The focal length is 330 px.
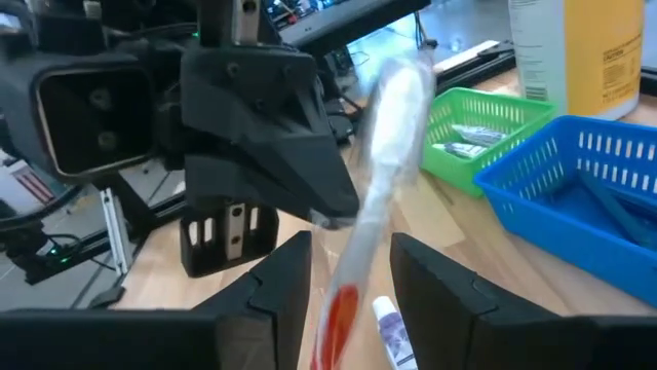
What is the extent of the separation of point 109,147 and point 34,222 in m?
0.668

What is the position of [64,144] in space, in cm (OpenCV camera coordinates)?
(-9.7, -1.6, 12.3)

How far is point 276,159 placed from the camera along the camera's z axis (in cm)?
11.7

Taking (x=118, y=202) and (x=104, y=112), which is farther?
(x=118, y=202)

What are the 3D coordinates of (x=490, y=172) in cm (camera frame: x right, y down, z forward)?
(13.7, -1.2, 27.7)

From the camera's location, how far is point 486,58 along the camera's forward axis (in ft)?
1.910

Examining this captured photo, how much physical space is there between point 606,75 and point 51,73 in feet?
1.388

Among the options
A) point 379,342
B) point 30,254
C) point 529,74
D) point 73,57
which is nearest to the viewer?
point 73,57

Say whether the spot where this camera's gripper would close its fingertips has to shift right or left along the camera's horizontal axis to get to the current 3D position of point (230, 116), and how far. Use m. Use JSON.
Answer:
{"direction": "left", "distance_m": 0.046}

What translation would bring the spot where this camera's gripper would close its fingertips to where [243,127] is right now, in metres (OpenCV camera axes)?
(-0.041, -0.040, 0.014)

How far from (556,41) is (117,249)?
2.125 feet

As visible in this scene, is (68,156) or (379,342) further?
(379,342)

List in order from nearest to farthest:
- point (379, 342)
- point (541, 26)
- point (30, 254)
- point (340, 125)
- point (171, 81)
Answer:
point (171, 81) → point (379, 342) → point (541, 26) → point (340, 125) → point (30, 254)

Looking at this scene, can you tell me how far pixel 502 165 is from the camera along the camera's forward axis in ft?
0.919

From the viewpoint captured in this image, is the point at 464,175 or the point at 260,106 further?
the point at 464,175

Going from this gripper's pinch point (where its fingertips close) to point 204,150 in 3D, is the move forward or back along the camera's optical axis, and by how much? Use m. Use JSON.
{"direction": "forward", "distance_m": 0.035}

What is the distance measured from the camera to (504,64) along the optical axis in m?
0.541

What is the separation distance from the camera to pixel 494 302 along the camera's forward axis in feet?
0.203

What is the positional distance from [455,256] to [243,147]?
23.4 cm

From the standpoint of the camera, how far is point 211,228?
18.2 centimetres

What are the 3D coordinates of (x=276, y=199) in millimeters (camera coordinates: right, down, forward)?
(-18, 5, 125)

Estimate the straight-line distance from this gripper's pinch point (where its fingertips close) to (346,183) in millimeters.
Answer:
20

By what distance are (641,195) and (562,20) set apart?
168 mm

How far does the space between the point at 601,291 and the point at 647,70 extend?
28.8cm

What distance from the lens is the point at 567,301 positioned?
0.224m

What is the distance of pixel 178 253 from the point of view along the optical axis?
0.505 metres

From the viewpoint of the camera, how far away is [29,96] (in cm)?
11.3
